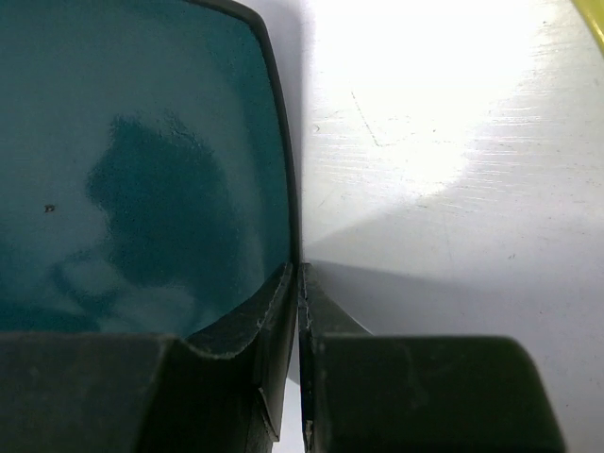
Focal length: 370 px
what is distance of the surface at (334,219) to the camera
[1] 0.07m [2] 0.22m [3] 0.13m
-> 3
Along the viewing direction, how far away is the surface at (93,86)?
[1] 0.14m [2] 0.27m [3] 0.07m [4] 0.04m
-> 1
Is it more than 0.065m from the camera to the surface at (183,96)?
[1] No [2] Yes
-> 2
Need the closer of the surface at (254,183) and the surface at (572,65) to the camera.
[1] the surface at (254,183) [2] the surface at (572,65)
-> 2
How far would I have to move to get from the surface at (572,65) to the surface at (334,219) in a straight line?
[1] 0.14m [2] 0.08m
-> 2
